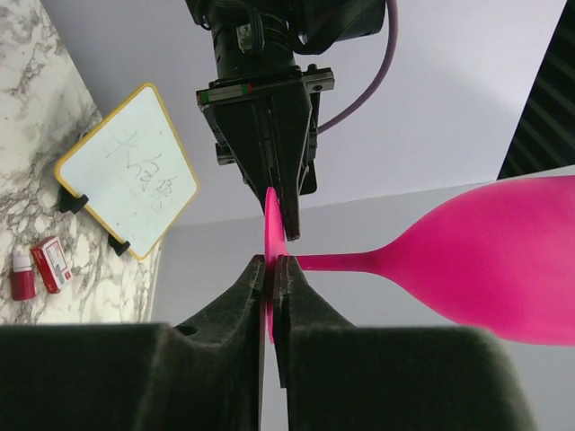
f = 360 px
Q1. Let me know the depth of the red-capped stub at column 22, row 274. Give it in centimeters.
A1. 41.2 centimeters, roughly.

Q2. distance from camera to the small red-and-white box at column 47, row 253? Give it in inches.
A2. Maybe 18.0 inches.

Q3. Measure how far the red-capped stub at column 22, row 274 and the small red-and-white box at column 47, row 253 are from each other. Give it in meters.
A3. Estimated: 0.049 meters.

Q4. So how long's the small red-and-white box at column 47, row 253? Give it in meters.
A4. Roughly 0.068 meters at its longest.

